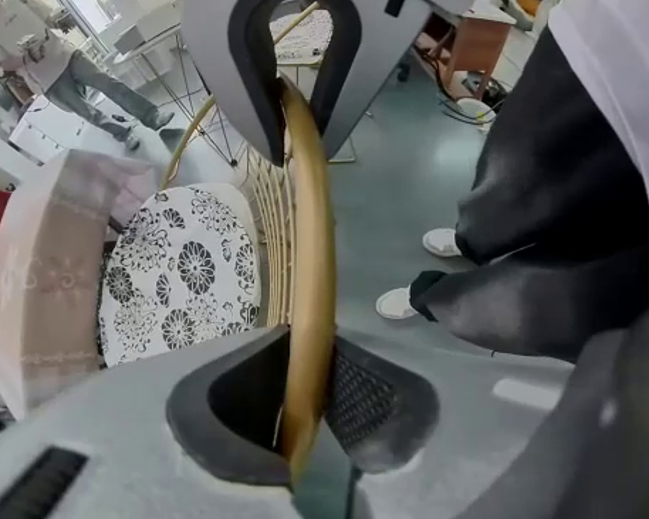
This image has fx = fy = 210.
From the viewpoint of this photo, point (256, 73) is 7 centimeters away.
Of the two, point (348, 107) and point (104, 180), the one nearest the camera is point (348, 107).
Point (287, 37) has a depth from the camera of 51 centimeters.
Measured from the camera, the farther of point (428, 221) and point (239, 145) is point (239, 145).
